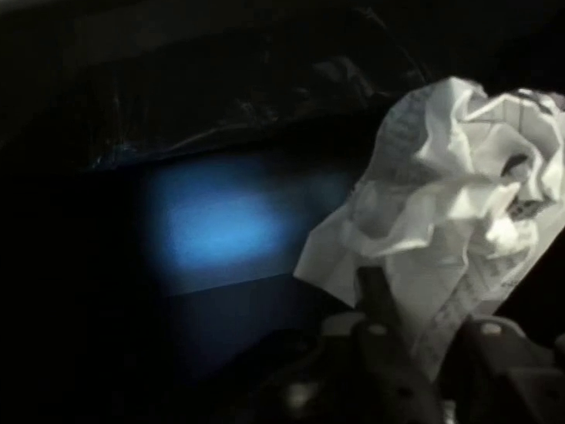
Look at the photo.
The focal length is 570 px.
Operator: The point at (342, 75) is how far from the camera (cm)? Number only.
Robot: 52.3
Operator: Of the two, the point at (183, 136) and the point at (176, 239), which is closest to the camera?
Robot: point at (183, 136)
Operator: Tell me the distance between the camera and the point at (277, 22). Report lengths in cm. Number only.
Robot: 52.0
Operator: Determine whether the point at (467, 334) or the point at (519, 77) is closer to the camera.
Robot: point at (467, 334)
